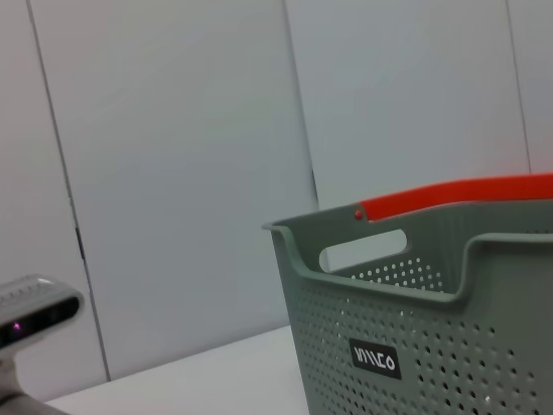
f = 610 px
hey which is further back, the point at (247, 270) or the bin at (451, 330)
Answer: point at (247, 270)
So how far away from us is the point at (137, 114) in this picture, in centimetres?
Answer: 87.5
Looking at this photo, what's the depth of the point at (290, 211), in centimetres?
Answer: 96.1
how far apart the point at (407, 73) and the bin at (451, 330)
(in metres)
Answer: 0.455
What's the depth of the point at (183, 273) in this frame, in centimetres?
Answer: 90.3
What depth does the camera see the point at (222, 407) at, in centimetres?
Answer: 68.1
